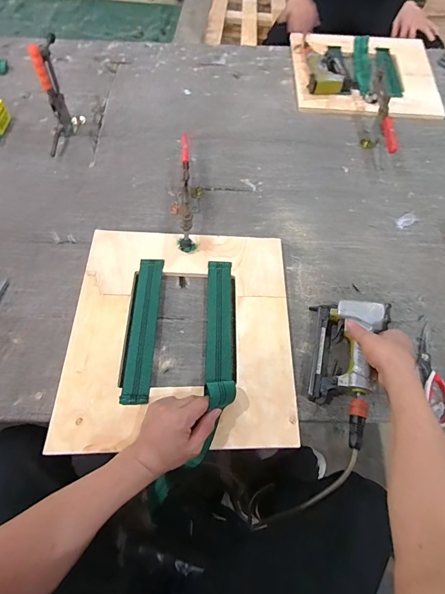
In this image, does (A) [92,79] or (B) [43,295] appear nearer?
(B) [43,295]

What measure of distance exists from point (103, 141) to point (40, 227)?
31.6 centimetres

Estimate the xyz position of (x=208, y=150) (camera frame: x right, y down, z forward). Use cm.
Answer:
(-3.8, -38.7, 90.1)

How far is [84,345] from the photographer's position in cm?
61.3

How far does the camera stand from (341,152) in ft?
2.955

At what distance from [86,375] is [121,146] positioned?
2.023 feet

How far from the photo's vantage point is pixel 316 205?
0.806 meters

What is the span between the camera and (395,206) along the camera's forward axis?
809 mm

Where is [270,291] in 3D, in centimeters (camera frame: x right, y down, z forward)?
(9.6, -1.2, 67.6)

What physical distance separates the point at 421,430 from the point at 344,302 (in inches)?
10.52

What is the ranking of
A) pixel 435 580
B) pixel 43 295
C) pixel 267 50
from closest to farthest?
1. pixel 435 580
2. pixel 43 295
3. pixel 267 50

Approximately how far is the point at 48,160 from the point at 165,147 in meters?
0.293

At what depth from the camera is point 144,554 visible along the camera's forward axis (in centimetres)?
55.4

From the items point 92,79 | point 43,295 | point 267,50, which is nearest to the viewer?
point 43,295

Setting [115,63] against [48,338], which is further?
[115,63]

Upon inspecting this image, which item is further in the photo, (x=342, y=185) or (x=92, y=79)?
(x=92, y=79)

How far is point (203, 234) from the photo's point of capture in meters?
0.745

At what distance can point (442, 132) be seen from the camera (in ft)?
3.170

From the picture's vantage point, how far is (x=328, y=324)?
0.649 m

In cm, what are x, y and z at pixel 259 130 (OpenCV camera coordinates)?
(10.3, -45.9, 94.2)

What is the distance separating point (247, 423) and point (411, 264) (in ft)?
1.619

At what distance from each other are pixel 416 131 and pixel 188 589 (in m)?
1.186

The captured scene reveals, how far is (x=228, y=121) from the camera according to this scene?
96.2cm
